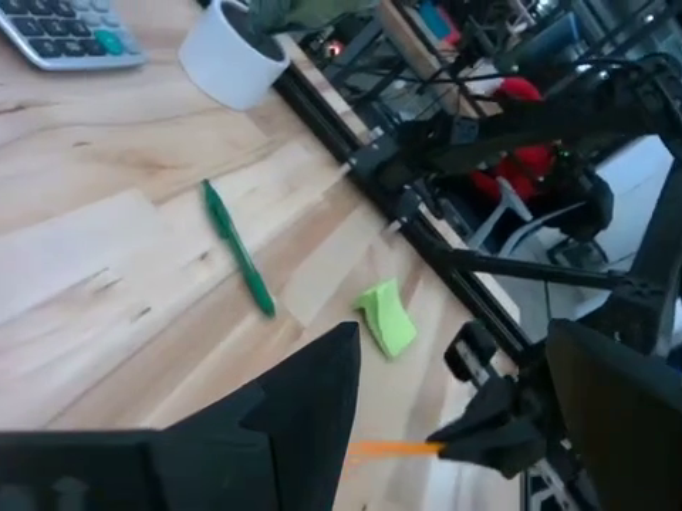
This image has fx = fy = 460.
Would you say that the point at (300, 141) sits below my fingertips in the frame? no
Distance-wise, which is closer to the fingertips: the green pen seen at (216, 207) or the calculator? the green pen
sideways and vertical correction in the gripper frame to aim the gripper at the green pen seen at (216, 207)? 18.2 cm left; 4.0 cm down
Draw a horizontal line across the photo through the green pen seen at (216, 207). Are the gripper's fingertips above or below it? below
